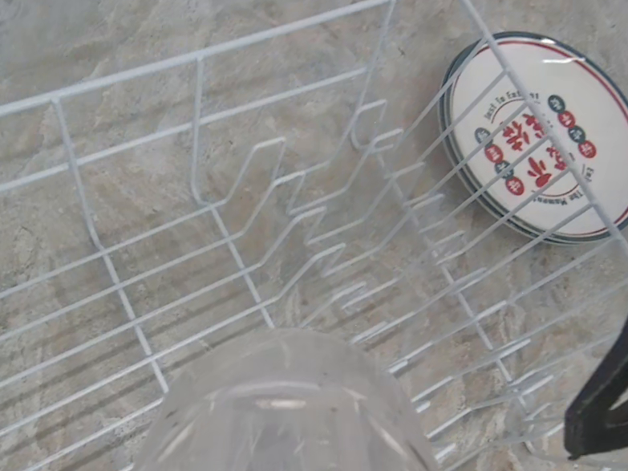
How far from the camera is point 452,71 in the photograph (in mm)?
507

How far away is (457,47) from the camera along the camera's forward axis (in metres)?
0.560

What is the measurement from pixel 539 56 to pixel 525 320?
24.3cm

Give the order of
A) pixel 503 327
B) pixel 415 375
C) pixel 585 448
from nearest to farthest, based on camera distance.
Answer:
pixel 585 448
pixel 415 375
pixel 503 327

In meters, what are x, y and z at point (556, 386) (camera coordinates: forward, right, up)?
(0.437, 0.194, -0.116)

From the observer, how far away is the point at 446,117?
483 millimetres

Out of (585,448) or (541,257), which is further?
(541,257)

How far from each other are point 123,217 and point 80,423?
139mm

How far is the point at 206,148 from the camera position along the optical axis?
17.04 inches

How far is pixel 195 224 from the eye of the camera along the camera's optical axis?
15.86 inches

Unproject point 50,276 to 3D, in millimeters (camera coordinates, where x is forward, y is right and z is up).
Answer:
(332, -168, -25)

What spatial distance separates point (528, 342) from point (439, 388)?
9.2 cm

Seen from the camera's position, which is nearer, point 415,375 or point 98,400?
point 98,400

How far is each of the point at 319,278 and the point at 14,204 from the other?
8.82 inches

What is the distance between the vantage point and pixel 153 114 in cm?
43.2

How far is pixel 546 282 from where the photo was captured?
47.7 centimetres

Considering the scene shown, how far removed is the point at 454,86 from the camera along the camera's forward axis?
499mm
